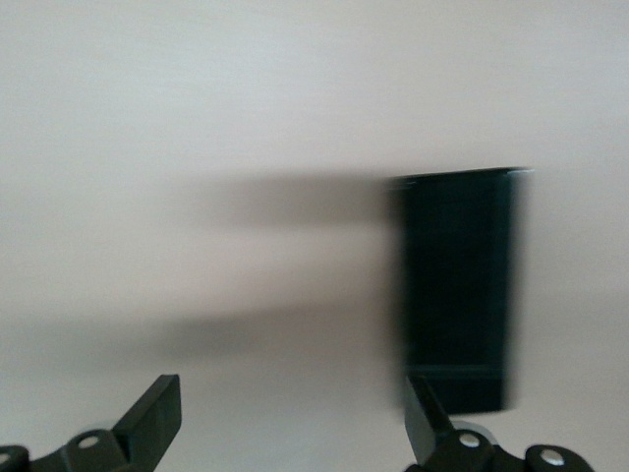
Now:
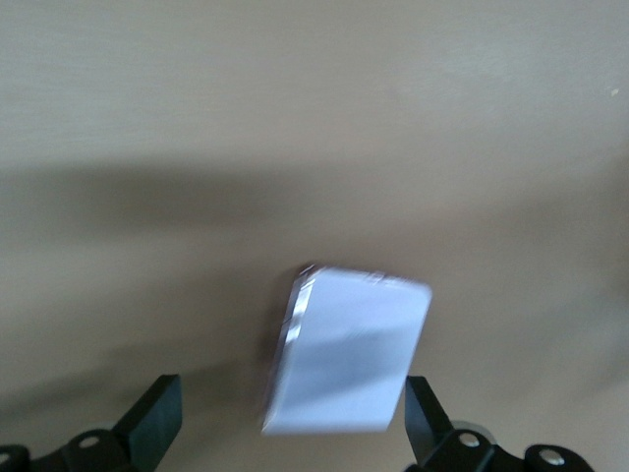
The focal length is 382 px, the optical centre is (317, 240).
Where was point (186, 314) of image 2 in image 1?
[300, 199]
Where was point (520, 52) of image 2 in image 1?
out of view
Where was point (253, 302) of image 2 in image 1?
[356, 201]
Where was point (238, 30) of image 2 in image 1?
out of view
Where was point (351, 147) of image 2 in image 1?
[468, 69]
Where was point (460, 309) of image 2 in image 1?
[572, 260]
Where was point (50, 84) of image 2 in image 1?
[230, 0]
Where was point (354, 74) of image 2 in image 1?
out of view
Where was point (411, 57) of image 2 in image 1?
out of view
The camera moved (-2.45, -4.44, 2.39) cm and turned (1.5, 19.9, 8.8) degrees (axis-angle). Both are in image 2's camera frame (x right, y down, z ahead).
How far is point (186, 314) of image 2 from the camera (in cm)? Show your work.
Match in image 1: (300, 199)
Lens distortion: small
With the camera's turn undone = (300, 199) rotated by (-1.5, -19.9, -8.8) degrees = (154, 220)
Disparity in y = 220 - 314 = -94 px
Pixels from centre = 220 - 240 = -20 px
Depth = (focal length · move down - pixels from centre · move ahead) / disparity = (382 · (-4.44) - (-20) · 2.39) / (-94) = (-1696.08 - (-47.8)) / (-94) = -1648.28 / (-94) = 17.5 cm
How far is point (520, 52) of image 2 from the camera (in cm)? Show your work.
Match in image 1: out of view, so can't triangulate
Depth ≈ 22.7 cm
